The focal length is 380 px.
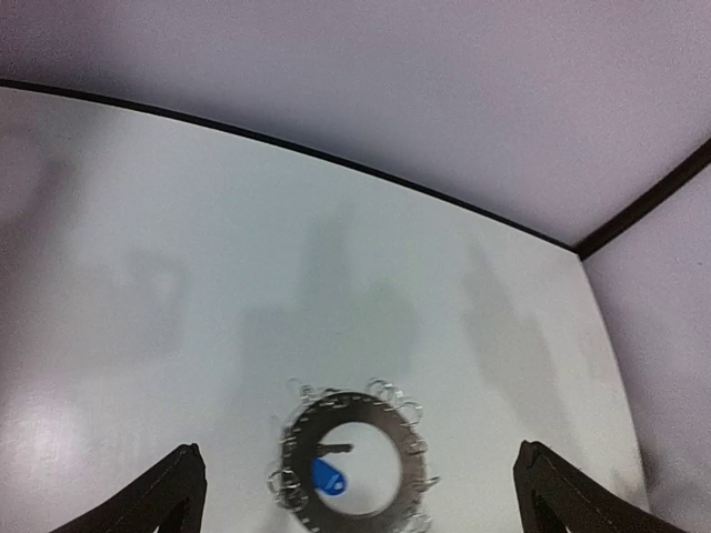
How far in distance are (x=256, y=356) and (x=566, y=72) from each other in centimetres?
50.8

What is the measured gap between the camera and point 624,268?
64.3 cm

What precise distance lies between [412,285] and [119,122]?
0.397 m

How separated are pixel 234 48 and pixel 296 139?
155 mm

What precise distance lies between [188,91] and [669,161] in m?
0.826

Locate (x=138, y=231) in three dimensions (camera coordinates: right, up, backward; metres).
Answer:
(-0.194, 0.034, -0.316)

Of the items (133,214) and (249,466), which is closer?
(249,466)

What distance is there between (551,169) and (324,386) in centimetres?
50.7

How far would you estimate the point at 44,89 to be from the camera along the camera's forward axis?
346mm

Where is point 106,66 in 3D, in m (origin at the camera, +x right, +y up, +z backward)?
(-0.294, 0.246, -0.355)

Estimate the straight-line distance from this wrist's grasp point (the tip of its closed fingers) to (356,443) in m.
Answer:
0.239

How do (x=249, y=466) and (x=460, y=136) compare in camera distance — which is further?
(x=460, y=136)

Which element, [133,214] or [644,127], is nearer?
[133,214]

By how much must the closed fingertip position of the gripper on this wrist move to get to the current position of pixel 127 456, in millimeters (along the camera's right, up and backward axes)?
(-161, -82, -127)

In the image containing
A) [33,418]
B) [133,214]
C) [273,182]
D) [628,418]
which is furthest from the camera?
[628,418]

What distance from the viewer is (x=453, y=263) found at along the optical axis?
1.652 feet

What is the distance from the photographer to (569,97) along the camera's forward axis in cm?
43.9

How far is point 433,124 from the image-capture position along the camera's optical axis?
48.4 centimetres

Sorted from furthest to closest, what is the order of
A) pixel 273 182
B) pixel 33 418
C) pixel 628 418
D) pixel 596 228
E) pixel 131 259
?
pixel 596 228 > pixel 628 418 > pixel 273 182 > pixel 131 259 > pixel 33 418

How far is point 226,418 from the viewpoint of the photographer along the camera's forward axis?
0.272 m

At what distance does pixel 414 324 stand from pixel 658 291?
549 mm

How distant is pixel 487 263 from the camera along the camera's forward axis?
0.543 metres

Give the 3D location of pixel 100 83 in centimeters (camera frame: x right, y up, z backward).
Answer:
(-31.2, 23.3, -37.3)

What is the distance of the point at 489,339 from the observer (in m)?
0.460

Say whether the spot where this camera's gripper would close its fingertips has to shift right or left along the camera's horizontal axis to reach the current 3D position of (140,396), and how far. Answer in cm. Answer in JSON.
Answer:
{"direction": "left", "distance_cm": 15.8}

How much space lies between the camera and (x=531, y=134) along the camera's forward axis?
1.635 ft

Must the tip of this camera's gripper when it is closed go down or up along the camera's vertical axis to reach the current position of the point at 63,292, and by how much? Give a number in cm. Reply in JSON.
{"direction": "up", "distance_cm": 3.4}
